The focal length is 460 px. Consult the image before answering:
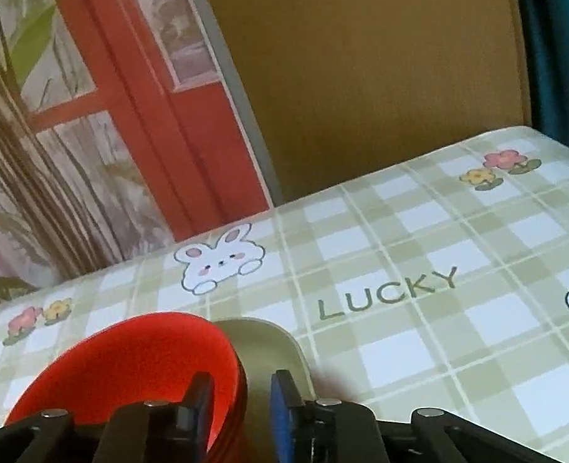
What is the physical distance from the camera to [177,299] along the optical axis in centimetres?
35.8

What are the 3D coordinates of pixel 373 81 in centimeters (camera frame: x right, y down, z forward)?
(9.2, -15.3, 45.4)

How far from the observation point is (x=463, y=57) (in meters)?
0.433

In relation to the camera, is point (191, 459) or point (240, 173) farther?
point (240, 173)

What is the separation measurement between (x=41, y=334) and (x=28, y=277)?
154mm

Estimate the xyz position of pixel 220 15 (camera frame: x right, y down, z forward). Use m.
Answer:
(-0.054, -0.197, 0.390)

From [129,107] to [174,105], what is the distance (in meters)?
0.042

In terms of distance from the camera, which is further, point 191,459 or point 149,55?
point 149,55

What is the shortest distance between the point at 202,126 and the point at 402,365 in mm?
288

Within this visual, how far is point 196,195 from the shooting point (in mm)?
462

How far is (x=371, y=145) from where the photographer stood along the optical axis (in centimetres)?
48.8

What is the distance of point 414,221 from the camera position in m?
0.355

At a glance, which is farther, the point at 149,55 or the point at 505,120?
the point at 505,120

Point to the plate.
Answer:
(274,353)

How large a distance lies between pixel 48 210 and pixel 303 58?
0.305m

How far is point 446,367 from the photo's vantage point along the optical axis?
232 millimetres

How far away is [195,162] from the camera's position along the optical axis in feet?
1.451

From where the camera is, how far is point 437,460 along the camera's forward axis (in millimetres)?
69
